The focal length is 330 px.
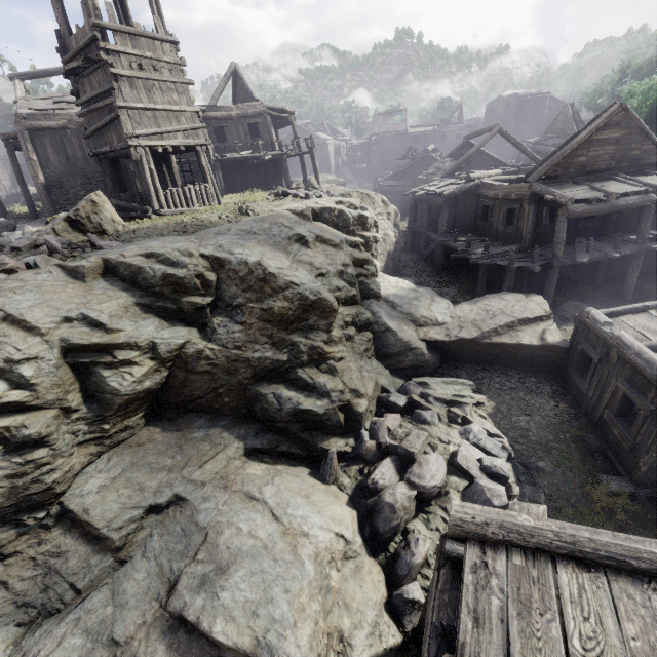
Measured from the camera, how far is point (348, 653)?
552cm

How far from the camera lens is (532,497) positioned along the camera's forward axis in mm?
8500

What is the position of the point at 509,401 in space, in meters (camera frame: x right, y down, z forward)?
(6.40, 2.59, 11.61)

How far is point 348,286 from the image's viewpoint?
11.4m

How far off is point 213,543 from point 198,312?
5.19 meters

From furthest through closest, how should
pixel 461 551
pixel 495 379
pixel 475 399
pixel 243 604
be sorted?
pixel 495 379
pixel 475 399
pixel 243 604
pixel 461 551

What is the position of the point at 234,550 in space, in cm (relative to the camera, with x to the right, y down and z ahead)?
(-184, 434, 642)

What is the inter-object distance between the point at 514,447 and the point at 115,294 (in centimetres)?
1167

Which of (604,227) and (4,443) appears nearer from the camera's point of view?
(4,443)

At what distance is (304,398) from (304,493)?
229 centimetres

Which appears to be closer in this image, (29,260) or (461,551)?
(461,551)

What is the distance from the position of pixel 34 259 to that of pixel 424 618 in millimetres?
10952

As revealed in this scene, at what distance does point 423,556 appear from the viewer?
22.2 feet

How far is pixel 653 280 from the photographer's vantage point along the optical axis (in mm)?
18750

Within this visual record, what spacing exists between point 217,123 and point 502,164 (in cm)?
2436

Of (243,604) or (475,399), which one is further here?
(475,399)

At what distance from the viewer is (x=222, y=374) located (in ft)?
28.0

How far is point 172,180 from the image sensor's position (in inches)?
699

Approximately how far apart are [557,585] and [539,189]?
57.9 feet

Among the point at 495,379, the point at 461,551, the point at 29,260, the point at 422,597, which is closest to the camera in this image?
the point at 461,551

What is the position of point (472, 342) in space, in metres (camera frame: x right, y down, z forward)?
(5.48, 0.53, 12.48)

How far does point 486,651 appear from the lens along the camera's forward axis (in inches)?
115

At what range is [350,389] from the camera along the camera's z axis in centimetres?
931
